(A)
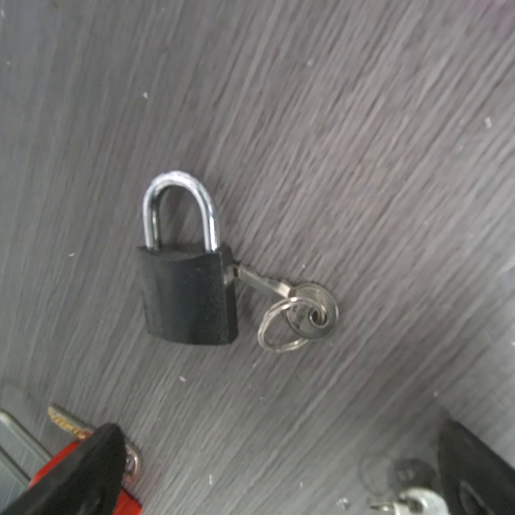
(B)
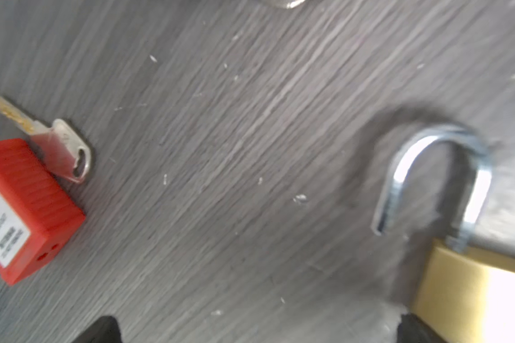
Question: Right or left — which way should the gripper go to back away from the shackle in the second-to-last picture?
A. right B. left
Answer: A

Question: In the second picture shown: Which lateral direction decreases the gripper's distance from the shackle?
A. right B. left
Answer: A

